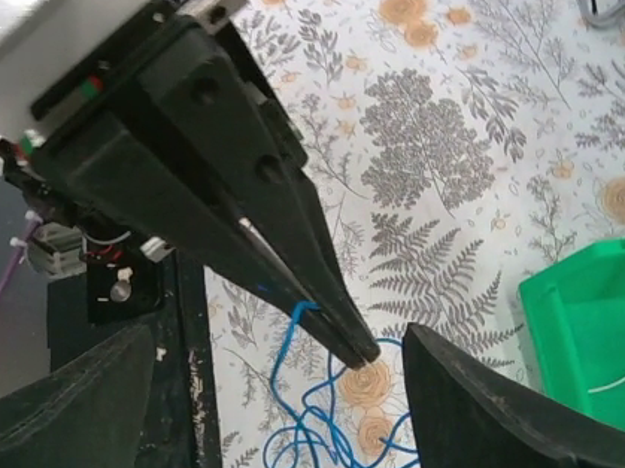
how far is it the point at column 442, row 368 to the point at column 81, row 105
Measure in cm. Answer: about 11.7 centimetres
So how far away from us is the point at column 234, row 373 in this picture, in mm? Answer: about 450 millimetres
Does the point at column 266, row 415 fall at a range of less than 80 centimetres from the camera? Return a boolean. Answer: true
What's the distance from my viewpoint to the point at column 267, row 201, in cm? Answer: about 18.1 centimetres
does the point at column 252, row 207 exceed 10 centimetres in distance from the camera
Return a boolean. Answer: true
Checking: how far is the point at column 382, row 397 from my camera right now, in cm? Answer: about 41.8 centimetres
